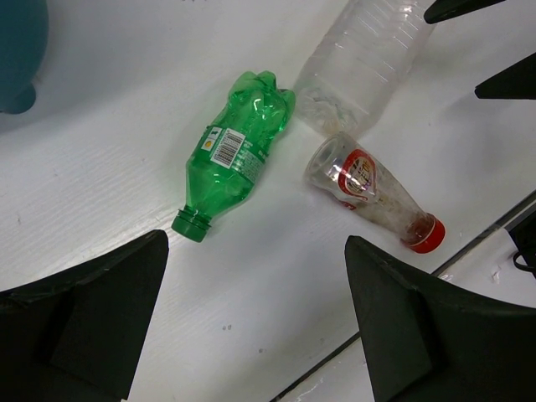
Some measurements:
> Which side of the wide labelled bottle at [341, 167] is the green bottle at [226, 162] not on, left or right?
right
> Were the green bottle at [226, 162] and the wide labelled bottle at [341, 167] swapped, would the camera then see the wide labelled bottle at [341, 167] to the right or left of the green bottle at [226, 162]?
left
